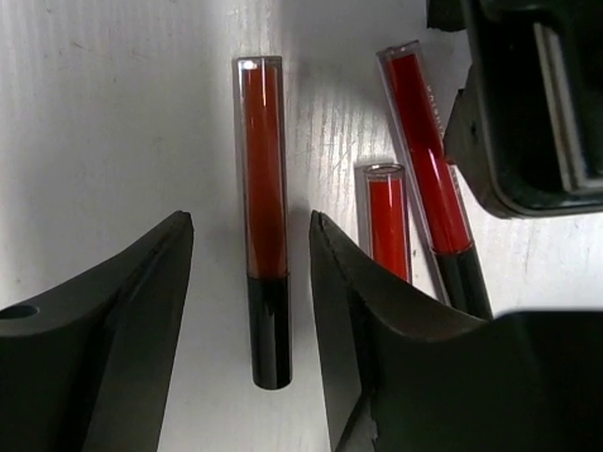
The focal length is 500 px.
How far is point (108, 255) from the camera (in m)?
0.15
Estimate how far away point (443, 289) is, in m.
0.16
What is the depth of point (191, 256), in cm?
14.8
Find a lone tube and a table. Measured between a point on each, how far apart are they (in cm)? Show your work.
Lone tube: pixel (263, 171), depth ≈ 14.5 cm
Table: pixel (57, 46), depth ≈ 14.1 cm
Difference in the image plane ≈ 6.9 cm
Depth difference = 14.5 − 14.1 = 0.4 cm
Distance = √(difference in the image plane² + depth difference²) = √(6.9² + 0.4²) = 6.9 cm
